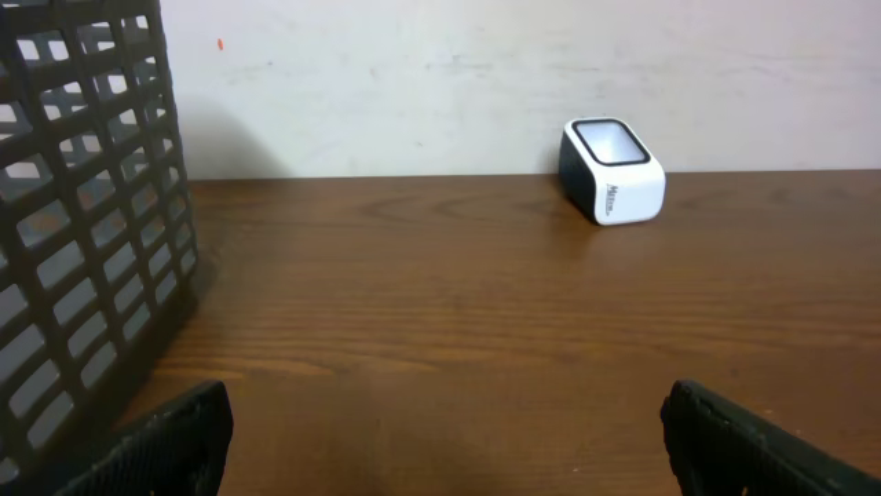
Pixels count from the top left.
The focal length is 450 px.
the basket at (97, 219) left or right of hand = left
the basket at (97, 219) depth estimate (inches) = 9.3
